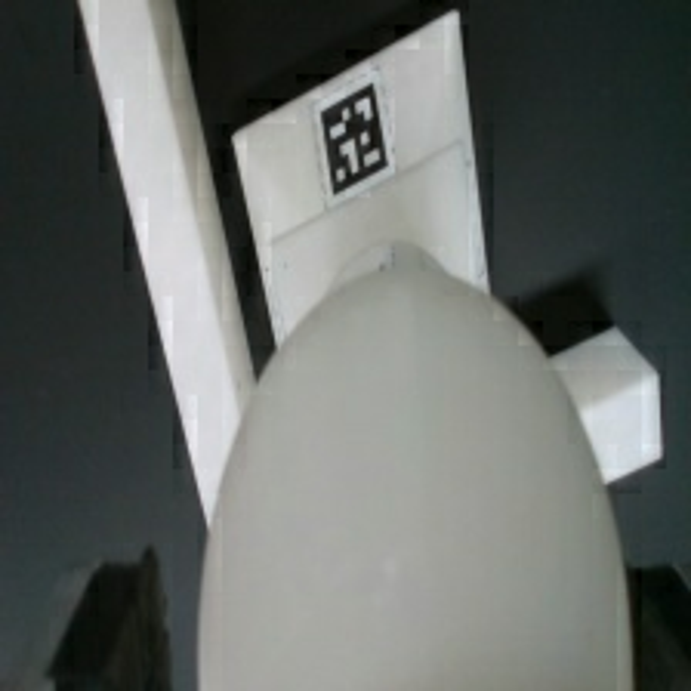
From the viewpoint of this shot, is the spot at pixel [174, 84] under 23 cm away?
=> yes
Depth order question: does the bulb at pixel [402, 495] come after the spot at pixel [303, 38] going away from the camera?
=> no
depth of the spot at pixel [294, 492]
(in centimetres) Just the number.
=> 6.3
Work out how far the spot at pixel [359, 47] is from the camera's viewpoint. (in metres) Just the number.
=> 0.183
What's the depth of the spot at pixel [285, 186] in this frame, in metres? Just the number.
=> 0.179
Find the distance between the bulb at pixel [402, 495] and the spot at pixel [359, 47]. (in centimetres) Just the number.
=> 14.1
